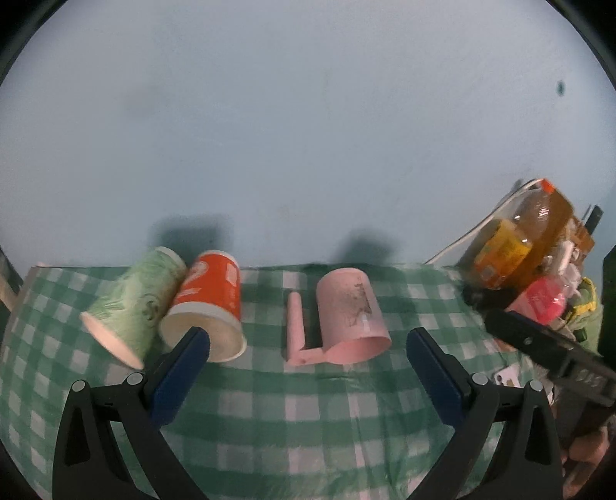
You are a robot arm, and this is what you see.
distance camera the green paper cup @ (x=133, y=304)
(Unit: cm) Return JSON.
Answer: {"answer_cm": 18.0}
distance camera the orange paper cup @ (x=208, y=308)
(Unit: cm) Return JSON.
Answer: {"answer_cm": 18.8}
distance camera the green checked tablecloth @ (x=308, y=415)
(Unit: cm) Return JSON.
Answer: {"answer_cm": 20.9}
distance camera the spot at (x=436, y=235)
(Unit: cm) Return JSON.
Answer: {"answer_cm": 36.3}
distance camera the pink handled mug @ (x=349, y=315)
(Unit: cm) Return JSON.
Answer: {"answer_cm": 23.1}
distance camera the spot at (x=490, y=271)
(Unit: cm) Return JSON.
Answer: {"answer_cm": 36.0}
Can you measure the orange paper cup @ (x=208, y=308) to the green paper cup @ (x=133, y=304)? (Unit: cm) Return JSON.
Answer: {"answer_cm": 8.2}
Find the depth of the spot at (x=138, y=89). (Unit: cm) Return JSON.
Answer: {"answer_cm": 13.5}
